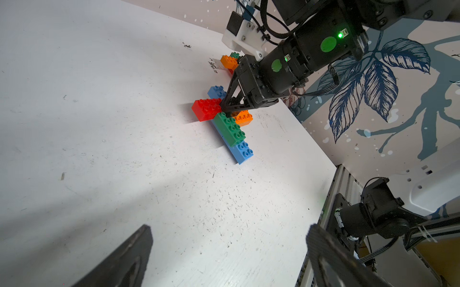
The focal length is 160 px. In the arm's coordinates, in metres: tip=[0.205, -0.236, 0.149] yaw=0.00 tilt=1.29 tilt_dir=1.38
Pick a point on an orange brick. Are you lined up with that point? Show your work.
Orange brick: pixel (243, 118)
Spot straight below the gripper: (163, 266)
Error right in the picture ≈ 0.094 m
Error up in the picture ≈ 0.249 m
Picture right, in the arm's axes = (cos(yaw), sin(yaw)) = (cos(0.00), sin(0.00)) = (1.000, 0.000)
Picture up, in the arm's axes = (-sin(yaw), cos(yaw)) = (0.000, 1.000)
Move = error right · picture right + error up · picture up = 0.094 · (1.000, 0.000) + 0.249 · (0.000, 1.000) = (0.094, 0.249) m
New position = tip + move = (0.205, -0.236) + (0.094, 0.249) = (0.299, 0.013) m
Length of the move = √(0.094² + 0.249²) = 0.266 m
Lined up (within 0.02 m)? 0.266 ≥ 0.02, so no
